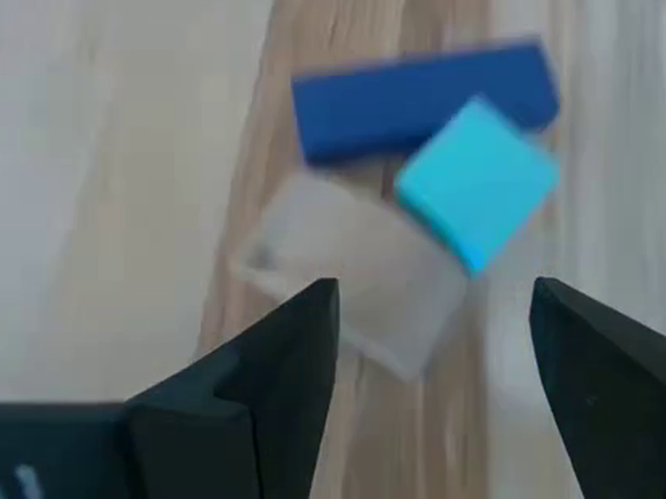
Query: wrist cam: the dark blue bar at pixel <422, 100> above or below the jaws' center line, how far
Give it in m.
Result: Up 0.033 m.
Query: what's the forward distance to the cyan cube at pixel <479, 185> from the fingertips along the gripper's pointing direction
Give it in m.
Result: 0.030 m.
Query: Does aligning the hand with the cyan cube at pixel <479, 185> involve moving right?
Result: Yes.
